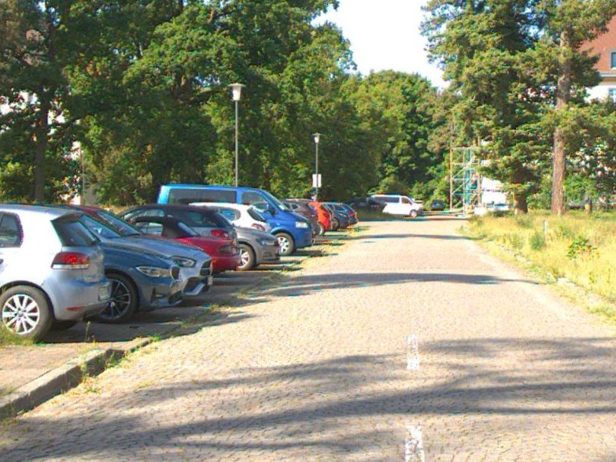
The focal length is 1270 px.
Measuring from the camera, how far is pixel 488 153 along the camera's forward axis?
3084 inches

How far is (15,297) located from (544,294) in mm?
10573

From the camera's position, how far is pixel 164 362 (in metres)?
13.1

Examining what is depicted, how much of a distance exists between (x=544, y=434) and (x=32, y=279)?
7.33 m

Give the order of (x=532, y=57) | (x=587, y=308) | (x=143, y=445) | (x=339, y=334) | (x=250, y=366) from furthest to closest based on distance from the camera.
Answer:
(x=532, y=57), (x=587, y=308), (x=339, y=334), (x=250, y=366), (x=143, y=445)

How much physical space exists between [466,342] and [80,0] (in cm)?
6922

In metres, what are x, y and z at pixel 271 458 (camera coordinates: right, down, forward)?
(-0.23, 1.36, 8.00)

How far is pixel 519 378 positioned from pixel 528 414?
82.1 inches

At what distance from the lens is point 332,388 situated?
10.8 m

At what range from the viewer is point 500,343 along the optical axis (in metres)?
14.1

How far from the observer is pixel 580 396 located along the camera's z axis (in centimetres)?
1026

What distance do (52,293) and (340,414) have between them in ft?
18.6

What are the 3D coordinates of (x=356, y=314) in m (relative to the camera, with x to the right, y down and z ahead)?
(0.68, 1.10, 17.71)

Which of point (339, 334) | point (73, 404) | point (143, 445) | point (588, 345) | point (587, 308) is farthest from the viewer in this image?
point (587, 308)

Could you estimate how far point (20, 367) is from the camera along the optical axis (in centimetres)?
1166

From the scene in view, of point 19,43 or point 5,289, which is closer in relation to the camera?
point 5,289

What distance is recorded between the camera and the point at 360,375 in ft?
38.1

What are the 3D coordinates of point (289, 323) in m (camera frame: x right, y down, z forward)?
(-0.23, 1.14, 16.47)

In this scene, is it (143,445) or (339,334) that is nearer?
(143,445)

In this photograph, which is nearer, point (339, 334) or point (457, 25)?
point (339, 334)

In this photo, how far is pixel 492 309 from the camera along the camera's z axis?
715 inches

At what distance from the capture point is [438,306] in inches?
743

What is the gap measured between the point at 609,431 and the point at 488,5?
2701 inches
